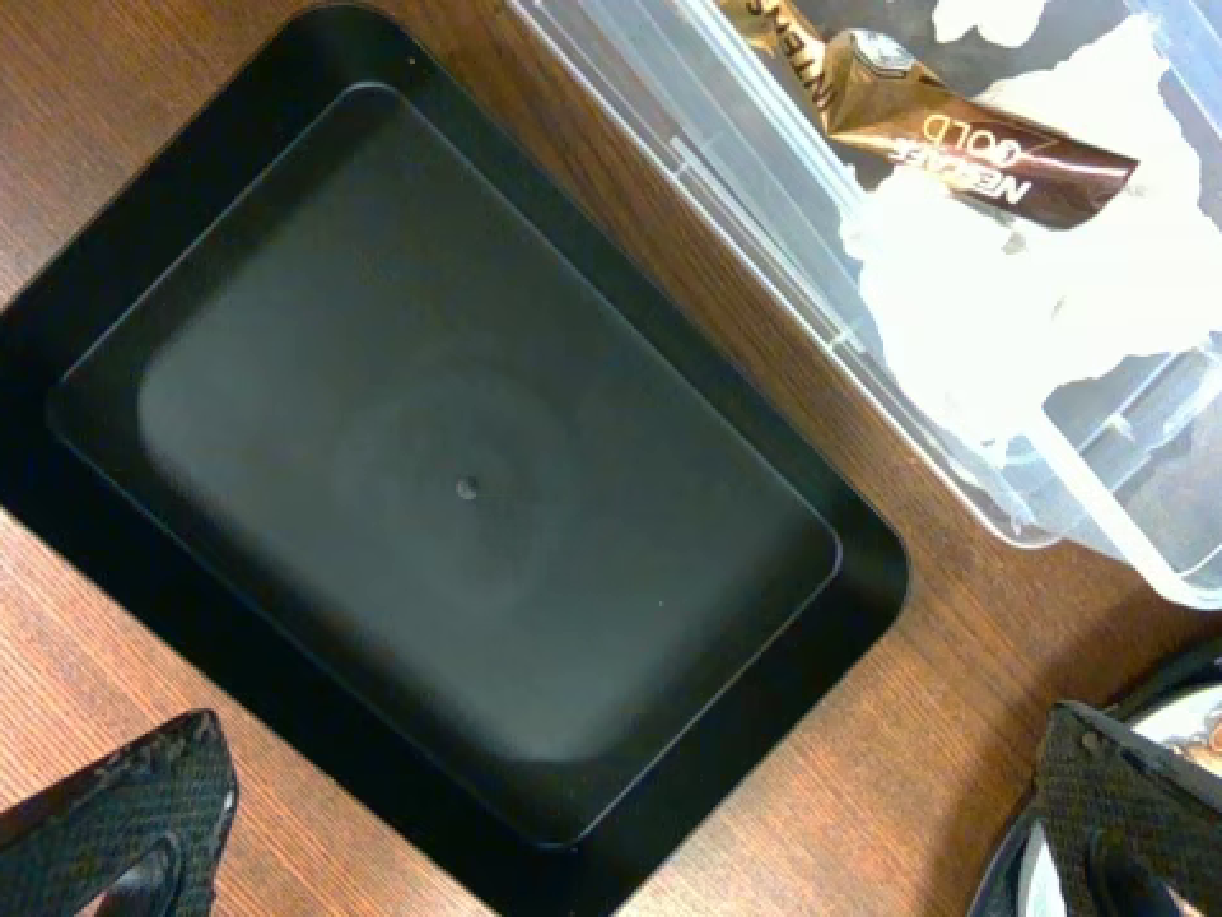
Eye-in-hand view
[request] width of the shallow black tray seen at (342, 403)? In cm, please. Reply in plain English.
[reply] Side to side, the width of the shallow black tray seen at (342, 403) is about 19.4 cm.
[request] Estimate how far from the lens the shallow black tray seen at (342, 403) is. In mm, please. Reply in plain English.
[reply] Along the camera's viewing axis, the shallow black tray seen at (342, 403) is 291 mm out.
